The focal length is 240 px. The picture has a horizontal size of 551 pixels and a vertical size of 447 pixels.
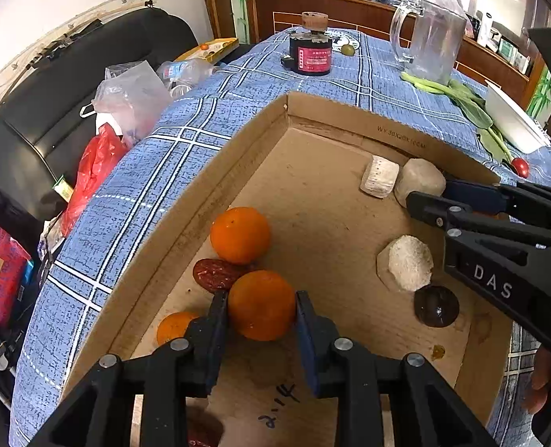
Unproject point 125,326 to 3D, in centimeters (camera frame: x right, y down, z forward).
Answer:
(-8.2, 5.6, 10.6)

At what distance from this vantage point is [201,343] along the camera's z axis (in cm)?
7.2

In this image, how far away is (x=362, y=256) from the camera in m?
0.144

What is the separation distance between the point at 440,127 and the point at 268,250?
0.252 metres

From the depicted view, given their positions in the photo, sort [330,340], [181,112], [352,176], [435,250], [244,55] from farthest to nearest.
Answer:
[244,55] → [181,112] → [352,176] → [435,250] → [330,340]

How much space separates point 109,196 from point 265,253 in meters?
0.140

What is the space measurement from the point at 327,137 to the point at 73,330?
25.1cm

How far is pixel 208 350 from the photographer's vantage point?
69mm

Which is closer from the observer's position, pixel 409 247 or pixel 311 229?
pixel 409 247

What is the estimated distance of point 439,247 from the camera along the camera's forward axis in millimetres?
146

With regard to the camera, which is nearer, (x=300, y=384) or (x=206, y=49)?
(x=300, y=384)

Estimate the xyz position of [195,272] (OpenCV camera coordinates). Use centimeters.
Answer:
(-4.5, 2.7, 13.0)

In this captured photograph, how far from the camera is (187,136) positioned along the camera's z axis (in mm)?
200

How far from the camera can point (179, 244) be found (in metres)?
0.134

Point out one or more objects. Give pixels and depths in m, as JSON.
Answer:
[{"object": "open cardboard box", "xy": [326, 111], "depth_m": 0.183}, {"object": "dark round fruit", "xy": [436, 305], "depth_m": 0.108}, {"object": "small orange", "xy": [174, 325], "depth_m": 0.107}, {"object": "red date", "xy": [213, 274], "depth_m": 0.127}]

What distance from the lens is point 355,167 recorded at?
0.185 m

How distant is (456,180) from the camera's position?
14.0 cm

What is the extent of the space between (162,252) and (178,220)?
2.1 centimetres
